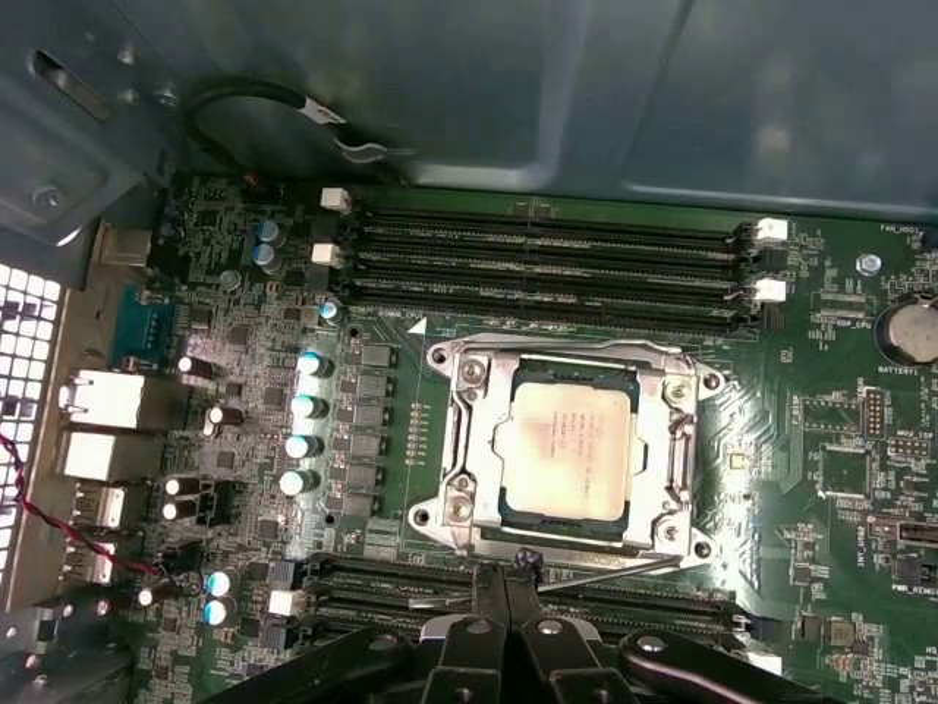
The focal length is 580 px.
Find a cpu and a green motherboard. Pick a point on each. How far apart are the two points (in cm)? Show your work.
Cpu: at (569, 448), depth ≈ 19.5 cm
Green motherboard: at (821, 439), depth ≈ 19.7 cm
Gap across the image ≈ 8.7 cm
Depth gap = 19.7 - 19.5 = 0.2 cm
Total distance = √(gap across the image² + depth gap²) = √(8.7² + 0.2²) = 8.7 cm
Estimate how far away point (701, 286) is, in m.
0.205
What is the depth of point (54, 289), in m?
0.180
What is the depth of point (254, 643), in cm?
20.0
